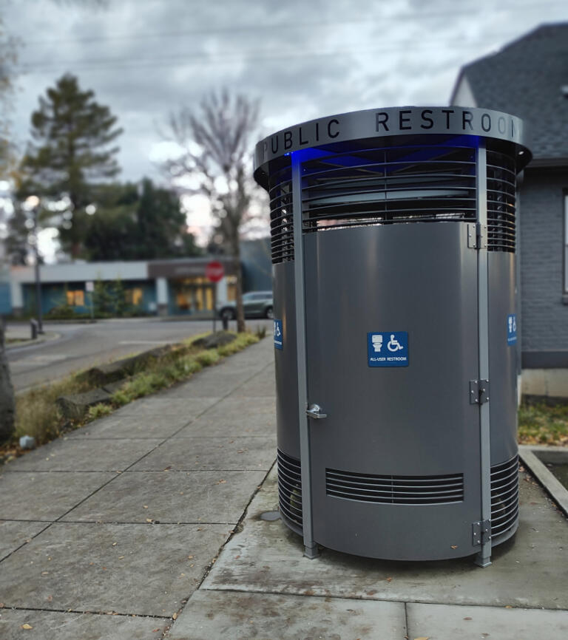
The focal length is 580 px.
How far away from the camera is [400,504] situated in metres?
3.56

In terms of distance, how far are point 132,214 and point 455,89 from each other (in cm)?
4639

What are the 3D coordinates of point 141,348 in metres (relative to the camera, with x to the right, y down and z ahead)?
(-4.64, 0.93, 18.95)

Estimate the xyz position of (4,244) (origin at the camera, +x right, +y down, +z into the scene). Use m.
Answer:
(-30.81, -8.37, 64.19)

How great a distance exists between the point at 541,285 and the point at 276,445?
5.70 m

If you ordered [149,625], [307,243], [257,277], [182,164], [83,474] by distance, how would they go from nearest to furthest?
1. [149,625]
2. [307,243]
3. [83,474]
4. [182,164]
5. [257,277]

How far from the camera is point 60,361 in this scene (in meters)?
17.3

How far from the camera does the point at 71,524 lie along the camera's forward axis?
180 inches

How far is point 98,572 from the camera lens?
12.4ft

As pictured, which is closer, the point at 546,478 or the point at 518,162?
the point at 518,162

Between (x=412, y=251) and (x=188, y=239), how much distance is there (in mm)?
63601

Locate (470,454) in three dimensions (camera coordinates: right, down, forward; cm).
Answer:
(116, 83, 360)

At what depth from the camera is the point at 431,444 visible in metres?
3.54

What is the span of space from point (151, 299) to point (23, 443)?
40605 mm

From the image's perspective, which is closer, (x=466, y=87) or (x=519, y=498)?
(x=519, y=498)

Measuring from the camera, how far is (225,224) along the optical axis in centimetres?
2336

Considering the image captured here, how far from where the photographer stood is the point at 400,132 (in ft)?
11.0

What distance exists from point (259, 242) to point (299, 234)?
3189cm

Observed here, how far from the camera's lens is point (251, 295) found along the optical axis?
30812 mm

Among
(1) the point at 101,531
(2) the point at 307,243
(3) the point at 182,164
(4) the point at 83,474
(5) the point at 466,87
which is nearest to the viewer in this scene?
(2) the point at 307,243

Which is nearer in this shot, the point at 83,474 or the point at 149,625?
the point at 149,625

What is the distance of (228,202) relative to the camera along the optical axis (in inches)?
859

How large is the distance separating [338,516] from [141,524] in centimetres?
168
